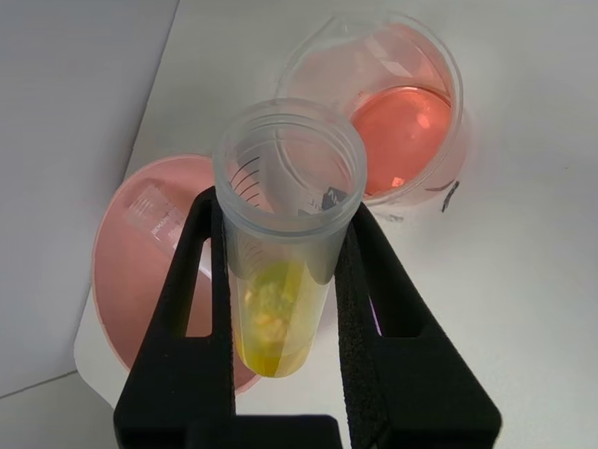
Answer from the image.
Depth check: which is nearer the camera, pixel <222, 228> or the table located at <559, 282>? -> Pixel <222, 228>
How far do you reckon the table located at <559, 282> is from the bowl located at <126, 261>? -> Roughly 26.8 centimetres
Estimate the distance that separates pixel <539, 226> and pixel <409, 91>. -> Roughly 10.6 centimetres
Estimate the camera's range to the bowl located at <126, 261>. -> Roughly 30.7 centimetres
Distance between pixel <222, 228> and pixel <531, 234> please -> Roughly 21.4 centimetres
